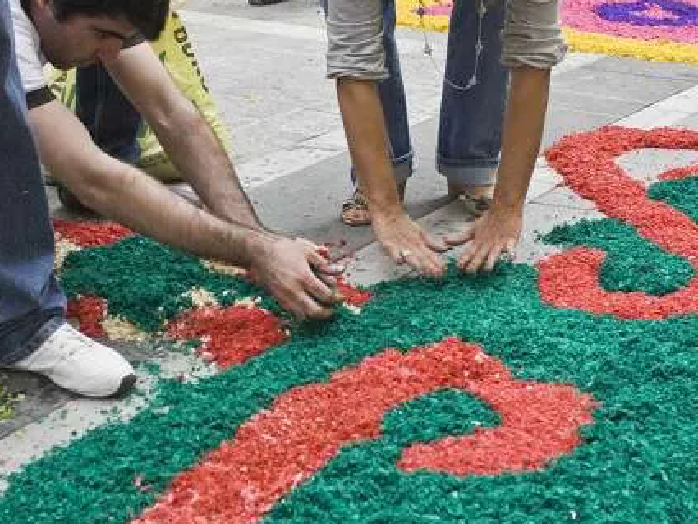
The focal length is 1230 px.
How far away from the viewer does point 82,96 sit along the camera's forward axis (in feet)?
10.8

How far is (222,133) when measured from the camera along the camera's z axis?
3.66 metres

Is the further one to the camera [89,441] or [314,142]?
[314,142]

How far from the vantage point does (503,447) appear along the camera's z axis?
1971mm

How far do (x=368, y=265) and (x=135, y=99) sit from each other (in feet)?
2.17

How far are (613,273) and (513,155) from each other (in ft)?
1.14

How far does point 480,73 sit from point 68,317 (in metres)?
1.22

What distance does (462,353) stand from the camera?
2310 mm

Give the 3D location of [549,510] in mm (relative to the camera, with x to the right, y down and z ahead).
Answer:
(289, 357, 1778)

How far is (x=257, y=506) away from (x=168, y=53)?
1.85 m

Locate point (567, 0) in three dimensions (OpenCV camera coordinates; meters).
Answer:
(1.13, -1.35, 6.44)

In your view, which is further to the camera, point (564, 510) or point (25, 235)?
point (25, 235)

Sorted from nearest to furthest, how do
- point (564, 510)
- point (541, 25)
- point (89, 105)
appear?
point (564, 510) < point (541, 25) < point (89, 105)

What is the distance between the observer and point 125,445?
6.55ft

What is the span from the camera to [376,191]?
277 centimetres

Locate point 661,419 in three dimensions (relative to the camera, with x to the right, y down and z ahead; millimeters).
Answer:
(513, 259, 2037)

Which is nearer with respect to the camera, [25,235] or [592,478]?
[592,478]

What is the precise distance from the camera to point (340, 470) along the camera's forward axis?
6.26ft

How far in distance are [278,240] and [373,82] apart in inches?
19.3

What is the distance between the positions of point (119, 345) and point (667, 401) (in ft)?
3.47

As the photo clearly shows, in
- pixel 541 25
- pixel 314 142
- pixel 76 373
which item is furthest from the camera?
pixel 314 142

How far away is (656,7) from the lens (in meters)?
6.26

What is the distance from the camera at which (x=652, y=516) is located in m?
1.75
